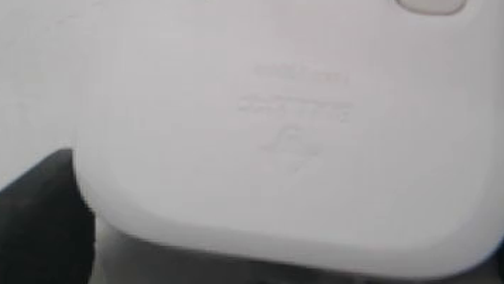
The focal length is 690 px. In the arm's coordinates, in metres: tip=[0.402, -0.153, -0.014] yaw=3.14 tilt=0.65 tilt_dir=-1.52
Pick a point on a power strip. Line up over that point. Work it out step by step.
Power strip: pixel (309, 74)
Where the gripper would land: (301, 226)
Error right in the image: about 0.002 m
Error up in the image: about 0.021 m
Image right, in the arm's axes = (cos(yaw), sin(yaw)) = (cos(3.14), sin(3.14)) = (-1.000, 0.002)
Image up, in the arm's axes = (-sin(yaw), cos(yaw)) = (-0.002, -1.000)
Move = error right * image right + error up * image up = 0.002 * (-1.000, 0.002) + 0.021 * (-0.002, -1.000) = (-0.002, -0.021) m
New position = tip + move = (0.402, -0.153) + (-0.002, -0.021) = (0.400, -0.174) m
Length of the move = sqrt((-0.002)^2 + (-0.021)^2) = 0.021 m
Lined up before the move (within 0.02 m)? 0.021 >= 0.02, so no
